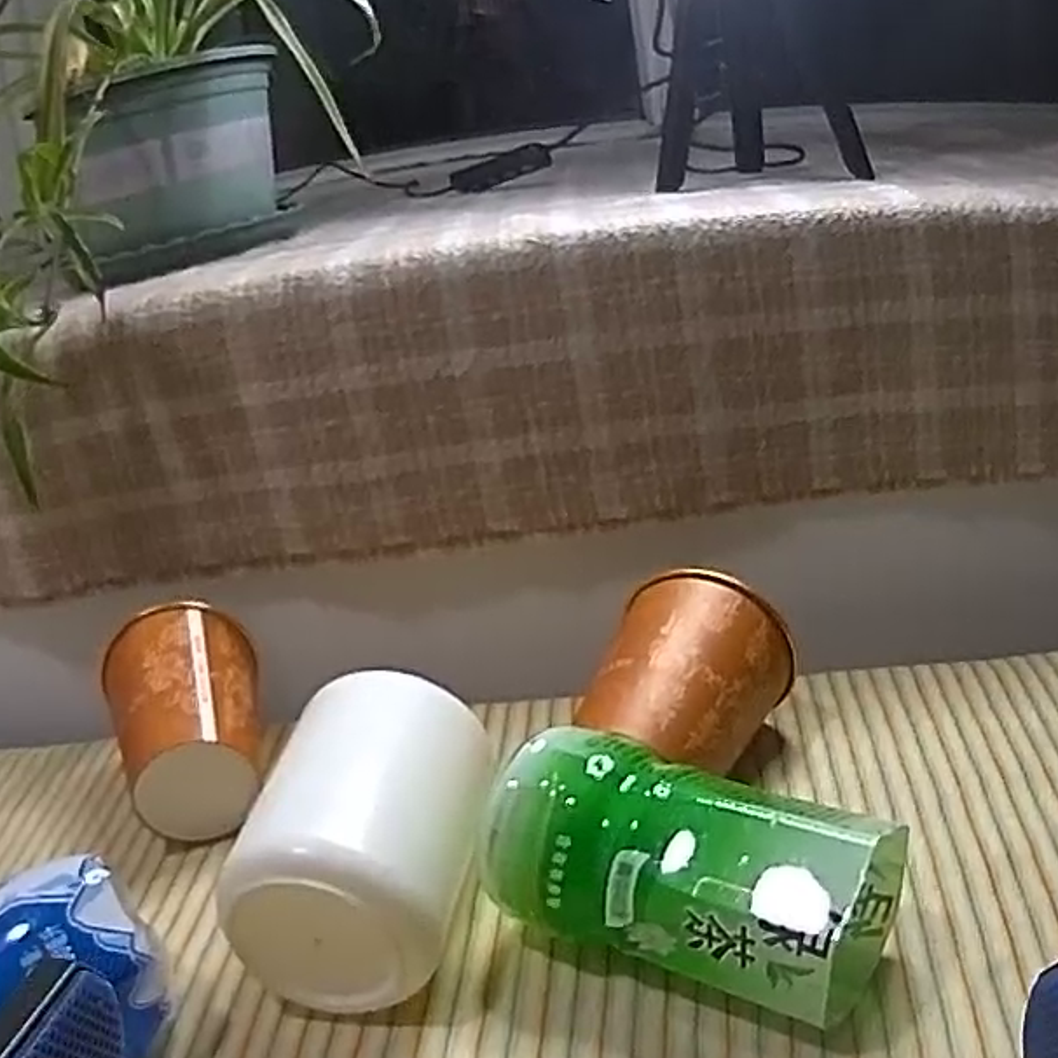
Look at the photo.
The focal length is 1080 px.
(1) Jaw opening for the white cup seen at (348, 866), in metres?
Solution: 0.067 m.
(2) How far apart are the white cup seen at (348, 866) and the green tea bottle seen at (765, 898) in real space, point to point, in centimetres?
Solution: 11.4 cm.
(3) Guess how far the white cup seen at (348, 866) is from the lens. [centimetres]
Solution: 29.0 cm.
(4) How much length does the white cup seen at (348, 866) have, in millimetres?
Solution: 113 mm.
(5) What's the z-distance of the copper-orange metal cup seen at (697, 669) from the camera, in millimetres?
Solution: 371 mm.
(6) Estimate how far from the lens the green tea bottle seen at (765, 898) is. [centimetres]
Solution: 27.4 cm.
